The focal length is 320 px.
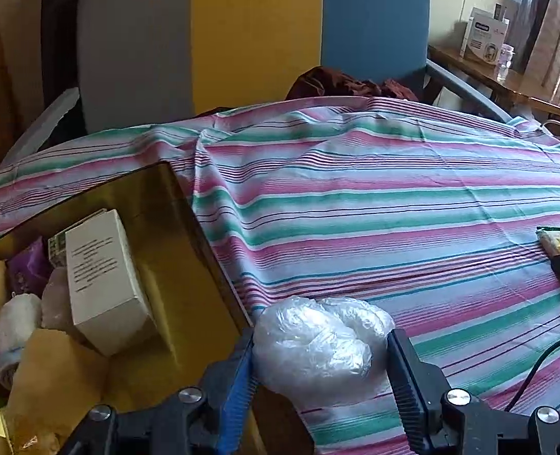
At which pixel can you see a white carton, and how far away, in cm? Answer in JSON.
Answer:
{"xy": [106, 278], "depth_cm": 18.8}

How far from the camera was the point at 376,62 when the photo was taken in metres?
0.850

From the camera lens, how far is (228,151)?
1.287 feet

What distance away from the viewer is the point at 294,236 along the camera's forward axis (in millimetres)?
282

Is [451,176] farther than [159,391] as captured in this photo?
Yes

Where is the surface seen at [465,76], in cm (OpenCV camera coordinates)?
(69.6, -61.5, 97.5)

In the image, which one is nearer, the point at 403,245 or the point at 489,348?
the point at 489,348

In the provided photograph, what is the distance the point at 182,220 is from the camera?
11.59 inches

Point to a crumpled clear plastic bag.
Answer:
(319, 344)

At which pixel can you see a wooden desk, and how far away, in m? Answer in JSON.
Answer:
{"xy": [503, 83], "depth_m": 0.777}

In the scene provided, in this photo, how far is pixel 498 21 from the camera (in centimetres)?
79.3

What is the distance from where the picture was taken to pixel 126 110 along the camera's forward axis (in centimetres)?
83.2

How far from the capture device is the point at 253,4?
2.365ft

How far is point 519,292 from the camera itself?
23.7 centimetres

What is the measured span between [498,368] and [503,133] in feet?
1.773

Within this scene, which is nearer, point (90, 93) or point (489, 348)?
point (489, 348)

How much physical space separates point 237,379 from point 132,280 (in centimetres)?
13.5

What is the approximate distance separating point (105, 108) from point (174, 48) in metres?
0.274

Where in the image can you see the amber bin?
[201,262]

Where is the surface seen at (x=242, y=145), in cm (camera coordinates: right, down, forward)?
(-5.0, -10.7, 40.0)

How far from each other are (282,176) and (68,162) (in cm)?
33.2
